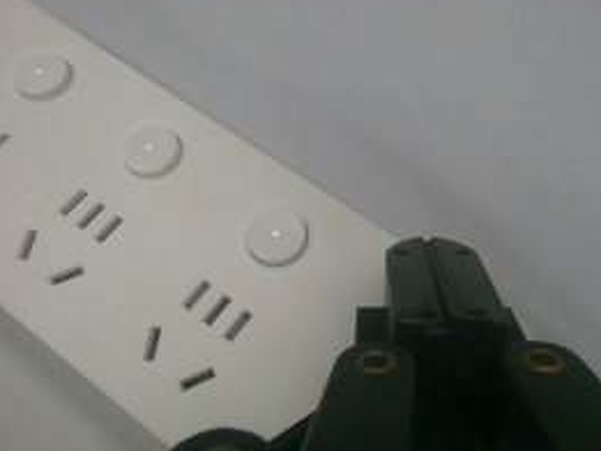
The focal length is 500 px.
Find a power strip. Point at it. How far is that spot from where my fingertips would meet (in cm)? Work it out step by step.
Where the fingertips would meet: at (411, 277), depth ≈ 11.2 cm
Power strip: at (187, 270), depth ≈ 11.8 cm
Ahead = object depth - fingertip depth = 11.8 - 11.2 = 0.6 cm
Right of the fingertips ≈ -5.2 cm
Down from the fingertips ≈ -0.1 cm
Distance = sqrt(ahead^2 + right^2 + down^2) = sqrt(0.6^2 + (-5.2)^2 + (-0.1)^2) = 5.2 cm
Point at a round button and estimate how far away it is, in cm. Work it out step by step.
Pixel: (277, 238)
Edge pixels: (247, 238), (307, 238)
Size in pixels = 307 - 247 = 60 px
Physical size ≈ 1.4 cm
Depth = focal length * physical size / size in pixels = 500 * 1.4 / 60 = 11.7 cm
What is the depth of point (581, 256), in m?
0.15
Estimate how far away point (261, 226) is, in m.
0.12
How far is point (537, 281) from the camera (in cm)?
15.0
